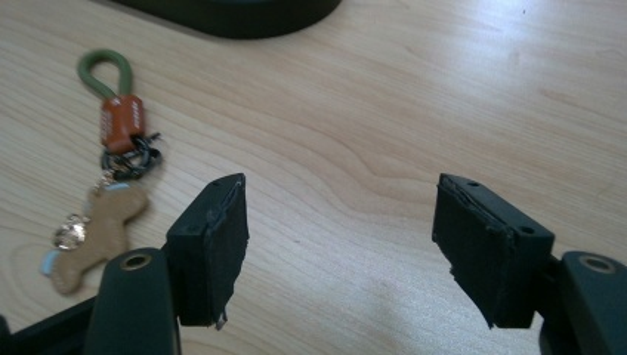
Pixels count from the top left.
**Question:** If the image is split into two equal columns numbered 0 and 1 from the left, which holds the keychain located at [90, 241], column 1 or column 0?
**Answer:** column 0

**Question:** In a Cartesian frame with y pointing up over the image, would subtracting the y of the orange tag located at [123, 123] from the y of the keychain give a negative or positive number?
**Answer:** negative

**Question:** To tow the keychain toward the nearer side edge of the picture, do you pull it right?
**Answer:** no

